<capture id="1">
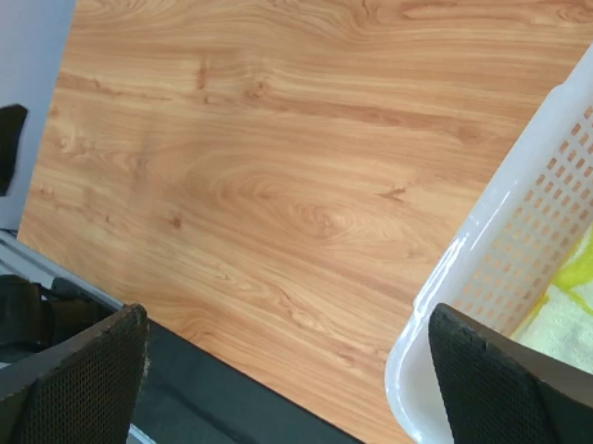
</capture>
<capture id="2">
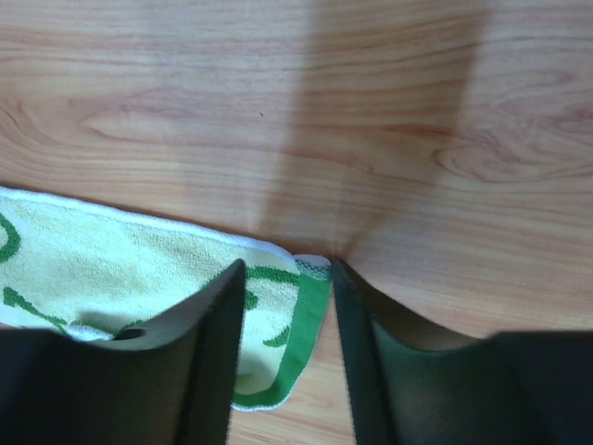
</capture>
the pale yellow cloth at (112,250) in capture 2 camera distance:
18.0 cm.
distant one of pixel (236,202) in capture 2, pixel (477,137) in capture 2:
Pixel (236,202) in capture 2.
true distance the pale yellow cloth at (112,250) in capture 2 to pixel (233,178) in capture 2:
8.9 cm.
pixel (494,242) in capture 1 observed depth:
27.4 cm.
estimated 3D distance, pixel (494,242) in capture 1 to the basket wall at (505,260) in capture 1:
2.4 cm.
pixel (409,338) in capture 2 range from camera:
7.2 cm.
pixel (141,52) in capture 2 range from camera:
11.0 cm.
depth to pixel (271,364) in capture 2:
21.4 cm.
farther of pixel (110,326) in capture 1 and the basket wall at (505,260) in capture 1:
The basket wall at (505,260) in capture 1.
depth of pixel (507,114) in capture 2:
9.6 cm.
